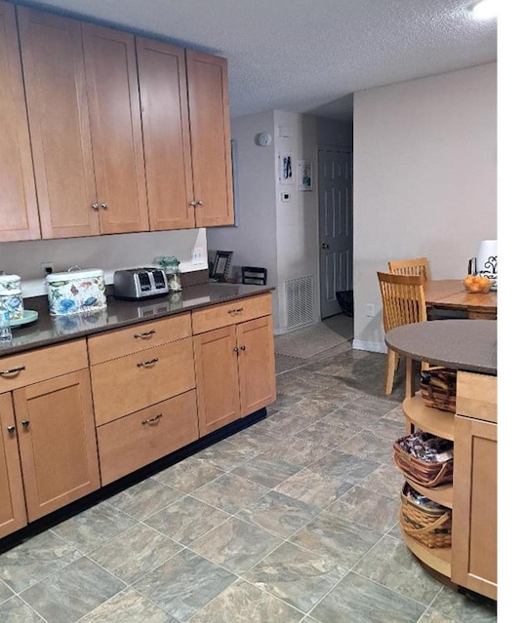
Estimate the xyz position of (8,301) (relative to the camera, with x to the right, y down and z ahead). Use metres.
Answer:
(-1.18, -0.05, 2.35)

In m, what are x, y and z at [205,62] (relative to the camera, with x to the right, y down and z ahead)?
(-0.35, -1.53, 3.11)

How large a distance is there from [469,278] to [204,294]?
1.78 meters

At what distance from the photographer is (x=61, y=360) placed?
7.20 ft

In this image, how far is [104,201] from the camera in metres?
2.67

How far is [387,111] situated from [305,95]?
73 cm

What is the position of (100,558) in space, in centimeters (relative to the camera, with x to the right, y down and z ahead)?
(-64, 99, 204)

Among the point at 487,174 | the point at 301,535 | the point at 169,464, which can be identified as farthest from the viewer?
the point at 487,174

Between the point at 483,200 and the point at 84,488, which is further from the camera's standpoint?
the point at 483,200

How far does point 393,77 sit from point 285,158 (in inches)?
61.0

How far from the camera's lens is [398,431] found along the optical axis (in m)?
3.12

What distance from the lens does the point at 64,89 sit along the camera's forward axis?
2.45 m

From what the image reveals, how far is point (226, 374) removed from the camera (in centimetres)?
306

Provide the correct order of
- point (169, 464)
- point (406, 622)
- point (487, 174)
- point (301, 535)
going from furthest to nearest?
point (487, 174) > point (169, 464) > point (301, 535) > point (406, 622)

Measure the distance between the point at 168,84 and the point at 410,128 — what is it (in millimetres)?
2268

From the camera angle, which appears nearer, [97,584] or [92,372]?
[97,584]

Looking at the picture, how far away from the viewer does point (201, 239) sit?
12.1ft

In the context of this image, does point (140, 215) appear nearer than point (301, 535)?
No

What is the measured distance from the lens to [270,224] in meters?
5.37

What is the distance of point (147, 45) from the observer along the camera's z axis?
9.16ft

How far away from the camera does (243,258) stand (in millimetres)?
5643

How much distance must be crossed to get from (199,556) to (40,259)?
69.1 inches

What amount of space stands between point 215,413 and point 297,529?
97cm
